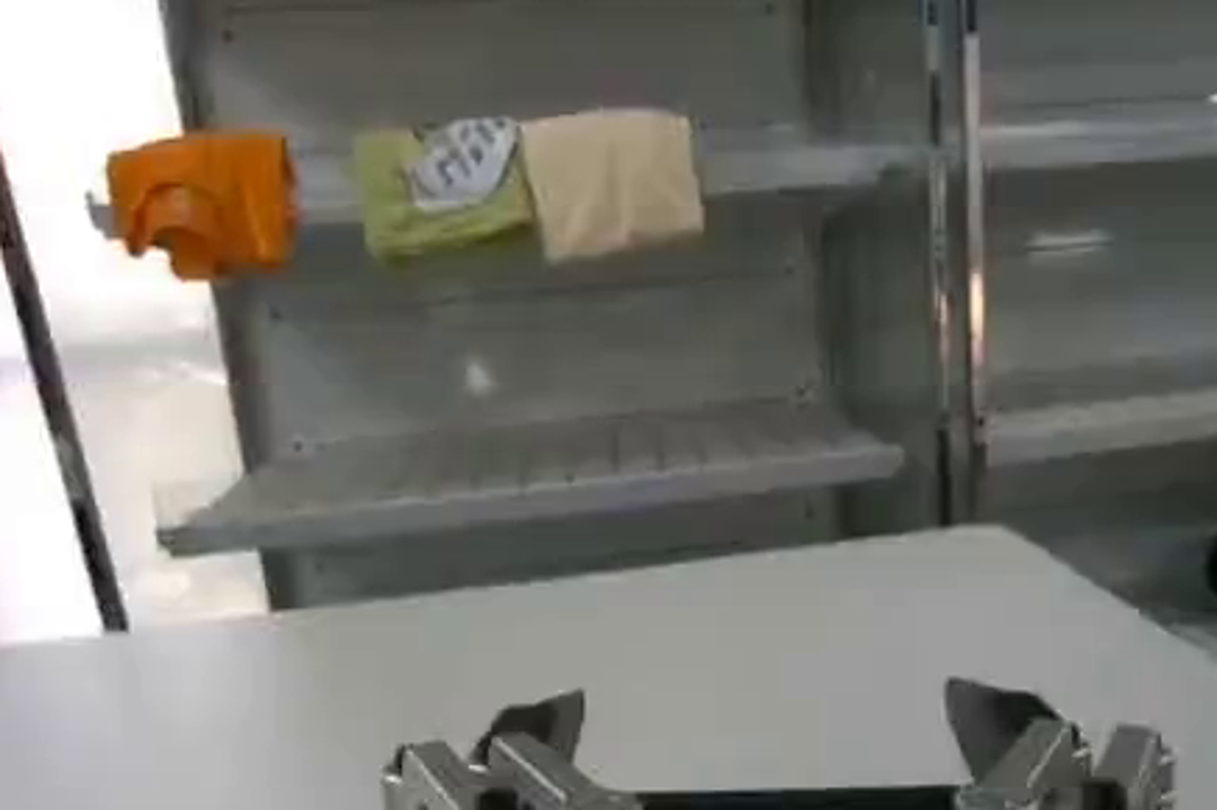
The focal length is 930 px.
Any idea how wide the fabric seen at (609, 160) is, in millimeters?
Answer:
185 millimeters
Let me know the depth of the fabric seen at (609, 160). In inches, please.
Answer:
41.5 inches
